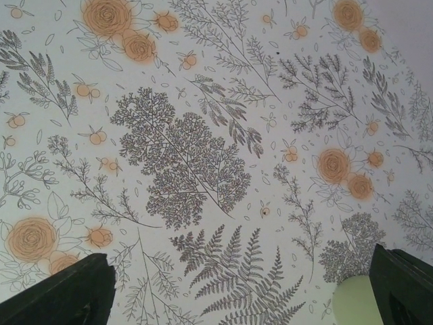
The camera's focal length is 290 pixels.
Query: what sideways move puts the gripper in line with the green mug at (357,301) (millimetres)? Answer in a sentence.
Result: In the left-right direction, the green mug at (357,301) is displaced from the claw by 104 millimetres right.
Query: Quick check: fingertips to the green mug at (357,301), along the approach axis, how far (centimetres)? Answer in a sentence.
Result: The approach depth from the fingertips to the green mug at (357,301) is about 12.3 centimetres.
